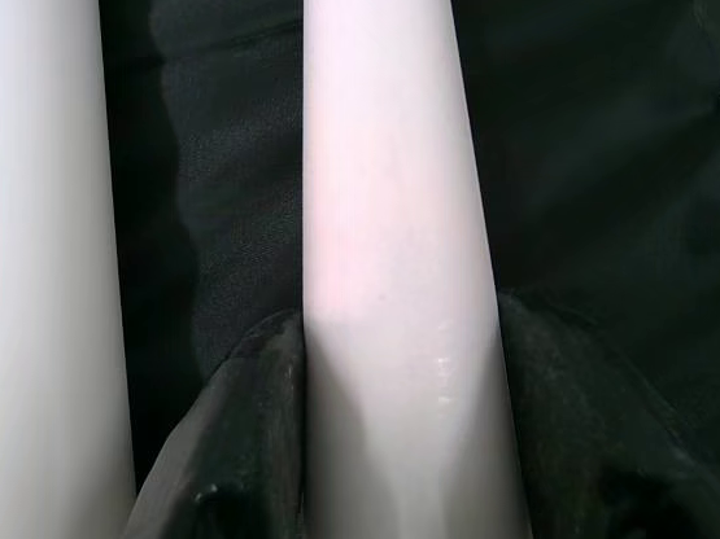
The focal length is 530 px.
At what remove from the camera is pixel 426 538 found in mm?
68

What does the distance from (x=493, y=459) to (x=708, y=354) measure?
0.184 feet

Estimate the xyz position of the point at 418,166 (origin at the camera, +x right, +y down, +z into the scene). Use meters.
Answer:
(0.010, -0.017, 0.089)

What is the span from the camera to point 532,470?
0.074 metres

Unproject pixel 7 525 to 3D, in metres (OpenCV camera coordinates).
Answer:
(-0.047, 0.034, 0.069)

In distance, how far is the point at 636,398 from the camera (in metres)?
0.062

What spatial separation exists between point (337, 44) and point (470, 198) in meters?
0.039

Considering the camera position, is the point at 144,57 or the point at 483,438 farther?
the point at 144,57

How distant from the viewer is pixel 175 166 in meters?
0.117

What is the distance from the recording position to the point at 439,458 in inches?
2.81

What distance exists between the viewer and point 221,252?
0.354ft

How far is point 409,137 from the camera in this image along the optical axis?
91 millimetres

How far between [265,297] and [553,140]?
0.236ft

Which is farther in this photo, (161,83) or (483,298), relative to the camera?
(161,83)

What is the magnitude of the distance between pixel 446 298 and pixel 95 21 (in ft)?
0.318

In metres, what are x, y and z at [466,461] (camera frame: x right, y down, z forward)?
(0.015, 0.027, 0.072)

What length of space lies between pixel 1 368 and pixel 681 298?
121mm

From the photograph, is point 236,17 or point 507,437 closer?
point 507,437

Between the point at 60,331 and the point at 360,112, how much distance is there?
0.203 ft

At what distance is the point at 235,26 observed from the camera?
125mm

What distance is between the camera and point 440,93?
0.319 ft
